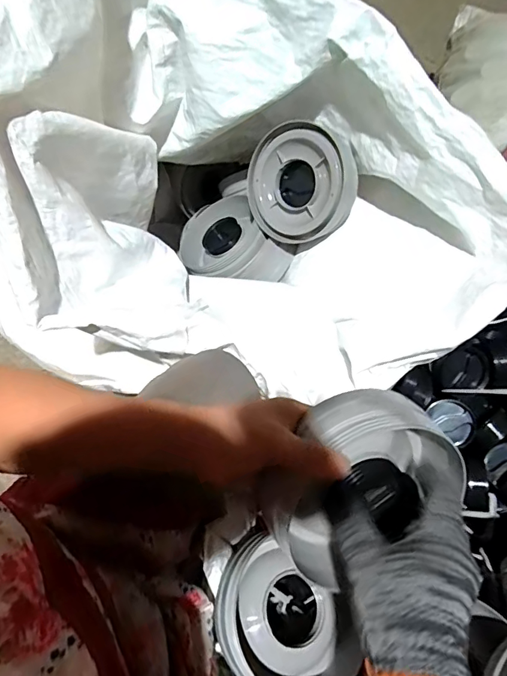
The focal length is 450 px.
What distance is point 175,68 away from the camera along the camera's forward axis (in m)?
0.617

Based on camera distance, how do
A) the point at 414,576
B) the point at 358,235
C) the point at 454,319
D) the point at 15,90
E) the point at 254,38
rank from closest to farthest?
the point at 414,576, the point at 15,90, the point at 454,319, the point at 254,38, the point at 358,235

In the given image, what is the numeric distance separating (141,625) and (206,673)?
9.8 centimetres

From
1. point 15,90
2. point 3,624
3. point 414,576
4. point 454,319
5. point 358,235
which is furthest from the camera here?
point 358,235

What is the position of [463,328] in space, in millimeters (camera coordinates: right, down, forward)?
(233, -10, 496)

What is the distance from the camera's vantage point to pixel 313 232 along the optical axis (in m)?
0.630

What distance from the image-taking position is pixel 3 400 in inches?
12.76

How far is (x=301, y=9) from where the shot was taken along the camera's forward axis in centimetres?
52.4

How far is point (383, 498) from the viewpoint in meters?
0.359

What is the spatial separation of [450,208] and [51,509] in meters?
0.550

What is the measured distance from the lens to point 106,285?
1.991ft

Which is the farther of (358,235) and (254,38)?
(358,235)

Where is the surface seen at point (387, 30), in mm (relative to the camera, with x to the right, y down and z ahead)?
(149, -342, 497)

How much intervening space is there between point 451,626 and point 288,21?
24.39 inches

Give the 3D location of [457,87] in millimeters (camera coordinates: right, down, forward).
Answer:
(436, -534, 954)

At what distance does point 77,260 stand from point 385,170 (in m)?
0.407

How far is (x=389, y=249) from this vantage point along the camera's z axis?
633 mm

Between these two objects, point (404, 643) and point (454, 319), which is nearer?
point (404, 643)

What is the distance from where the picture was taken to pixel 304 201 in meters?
0.654

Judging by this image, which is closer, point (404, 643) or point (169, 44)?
point (404, 643)

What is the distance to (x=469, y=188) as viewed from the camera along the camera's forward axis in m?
0.522

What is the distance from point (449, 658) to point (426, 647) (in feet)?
0.047

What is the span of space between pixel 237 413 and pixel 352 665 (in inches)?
12.90
